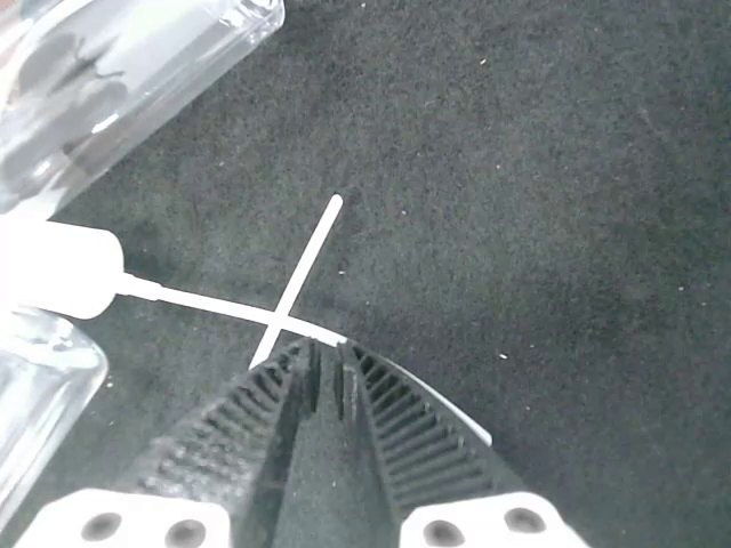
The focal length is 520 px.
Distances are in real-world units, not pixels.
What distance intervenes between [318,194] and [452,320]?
0.052 meters

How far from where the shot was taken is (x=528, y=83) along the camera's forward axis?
14.8 centimetres

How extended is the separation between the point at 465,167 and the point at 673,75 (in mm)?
62

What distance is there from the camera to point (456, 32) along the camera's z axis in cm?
15.1

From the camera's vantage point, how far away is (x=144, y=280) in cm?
15.2

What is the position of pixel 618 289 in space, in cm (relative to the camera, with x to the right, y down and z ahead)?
(7.0, 0.6, 14.1)

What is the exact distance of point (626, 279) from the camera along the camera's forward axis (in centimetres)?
14.1

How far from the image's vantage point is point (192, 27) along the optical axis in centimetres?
15.6

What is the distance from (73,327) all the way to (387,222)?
0.094 metres

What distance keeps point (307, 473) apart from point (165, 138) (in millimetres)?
104

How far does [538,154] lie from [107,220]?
0.126m

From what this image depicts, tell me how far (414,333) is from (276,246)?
0.045 metres

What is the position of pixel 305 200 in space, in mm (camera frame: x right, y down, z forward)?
(-15, -19, 147)

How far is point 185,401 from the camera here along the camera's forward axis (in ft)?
0.484

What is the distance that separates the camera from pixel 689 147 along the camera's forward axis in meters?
0.142

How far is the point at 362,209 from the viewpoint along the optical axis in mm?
145

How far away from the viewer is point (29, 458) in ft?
0.481

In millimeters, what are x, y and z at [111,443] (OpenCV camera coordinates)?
(-70, 50, 147)
